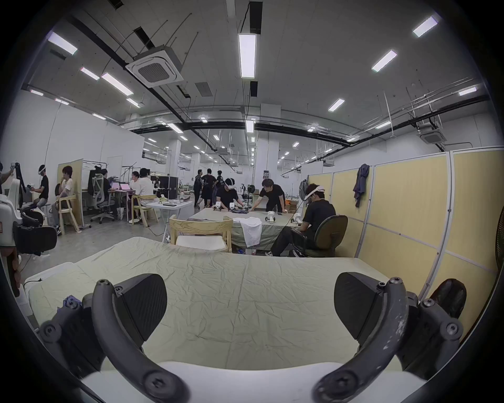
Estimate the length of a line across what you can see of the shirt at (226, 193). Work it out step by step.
Physical size ≈ 42.6 cm
Edge pixels: (220, 187), (233, 201)
Size in the image = √((233 − 220)² + (201 − 187)²) = 19 px
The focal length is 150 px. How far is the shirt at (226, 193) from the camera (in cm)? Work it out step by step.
Depth = focal length × physical size / size in the image = 150 × 42.6 / 19 = 336.3 cm
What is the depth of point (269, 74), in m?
4.156
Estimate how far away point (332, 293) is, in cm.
60.3
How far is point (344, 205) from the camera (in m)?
1.870
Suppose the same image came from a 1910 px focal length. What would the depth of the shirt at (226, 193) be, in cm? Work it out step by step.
Depth = focal length × physical size / size in the image = 1910 × 42.6 / 19 = 4282.4 cm
